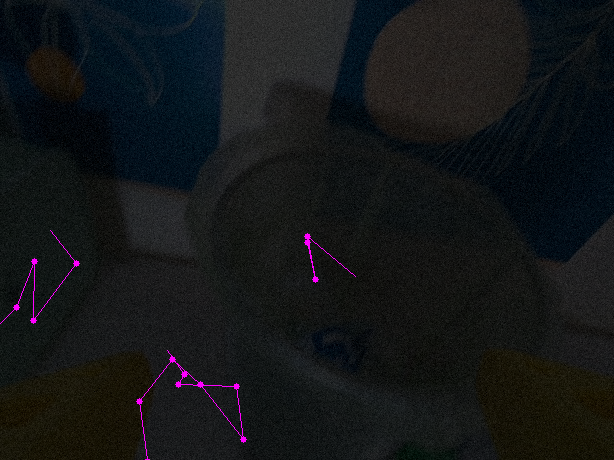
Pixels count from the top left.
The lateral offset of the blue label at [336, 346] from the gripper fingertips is 0.024 meters to the right.
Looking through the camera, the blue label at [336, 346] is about 0.362 meters away.
